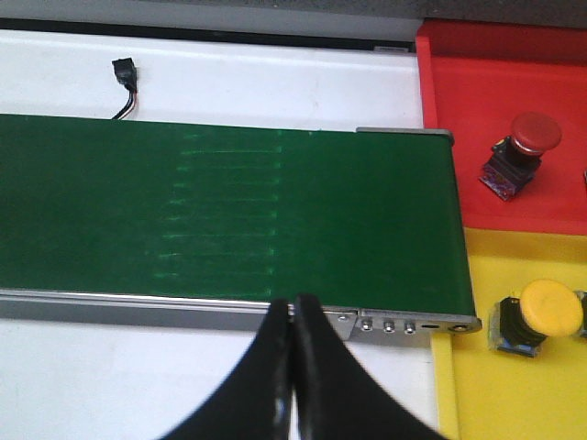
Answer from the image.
<question>How far does the hand have to reach forward to get level with the yellow tray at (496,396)?
A) 25.4 centimeters B) 16.5 centimeters C) 60.6 centimeters D) 39.3 centimeters</question>
<answer>B</answer>
<question>How far across, left or right, is the yellow tray from the jaws?
A) 14.5 centimeters to the left B) 14.5 centimeters to the right</question>
<answer>B</answer>
<question>Euclidean distance, fingertips → the small black connector at (125,71)?
A) 18.9 centimeters B) 12.4 centimeters C) 43.9 centimeters D) 28.8 centimeters</question>
<answer>C</answer>
<question>As the gripper's camera sees it, which way, up or down, to aim at the yellow tray?
A) up B) down</question>
<answer>B</answer>
<question>sideways + vertical offset from gripper axis to the red cap
A) 18.6 centimeters to the left and 0.2 centimeters up B) 18.6 centimeters to the right and 0.2 centimeters up</question>
<answer>B</answer>
<question>How far in the gripper's pointing direction does the red cap lie beyond the fingertips?
A) 14.1 centimeters B) 25.5 centimeters</question>
<answer>B</answer>
